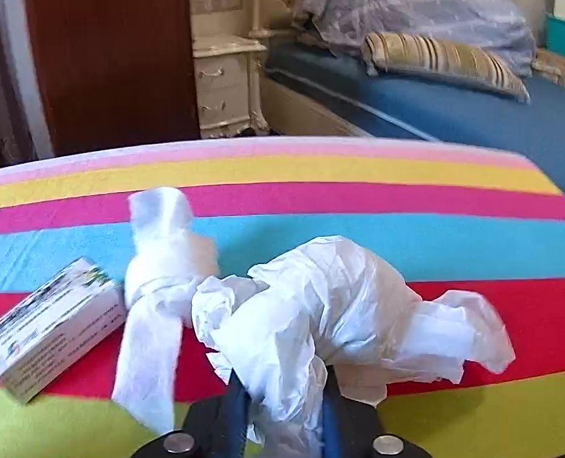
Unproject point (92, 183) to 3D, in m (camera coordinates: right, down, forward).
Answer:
(-0.159, -0.043, 0.295)

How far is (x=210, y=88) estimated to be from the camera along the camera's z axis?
1453 mm

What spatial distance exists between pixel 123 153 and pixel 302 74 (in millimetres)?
1280

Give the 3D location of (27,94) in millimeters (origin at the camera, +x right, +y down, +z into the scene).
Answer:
(-930, -534, 1130)

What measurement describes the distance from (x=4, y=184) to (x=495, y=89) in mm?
1292

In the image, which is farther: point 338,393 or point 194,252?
point 194,252

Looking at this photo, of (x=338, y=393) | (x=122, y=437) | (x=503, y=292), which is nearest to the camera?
(x=338, y=393)

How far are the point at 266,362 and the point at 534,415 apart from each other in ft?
0.42

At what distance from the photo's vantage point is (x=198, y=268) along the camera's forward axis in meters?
0.16

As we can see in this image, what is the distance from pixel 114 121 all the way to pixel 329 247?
23.52 inches

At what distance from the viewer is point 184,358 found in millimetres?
159

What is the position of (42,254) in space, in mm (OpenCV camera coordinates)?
(-161, 12, 221)

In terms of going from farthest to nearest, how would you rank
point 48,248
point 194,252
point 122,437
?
point 48,248
point 194,252
point 122,437

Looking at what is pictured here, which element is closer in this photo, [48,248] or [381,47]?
[48,248]

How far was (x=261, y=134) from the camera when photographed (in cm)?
167.0

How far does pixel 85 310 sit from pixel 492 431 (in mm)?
185

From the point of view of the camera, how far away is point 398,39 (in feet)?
3.68

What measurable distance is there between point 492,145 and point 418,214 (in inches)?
27.03

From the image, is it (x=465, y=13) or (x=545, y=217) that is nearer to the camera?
(x=545, y=217)

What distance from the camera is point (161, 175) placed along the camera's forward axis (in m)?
0.30

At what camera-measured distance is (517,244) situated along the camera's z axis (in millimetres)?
227

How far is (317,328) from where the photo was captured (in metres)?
0.11

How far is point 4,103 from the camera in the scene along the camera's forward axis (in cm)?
122.9
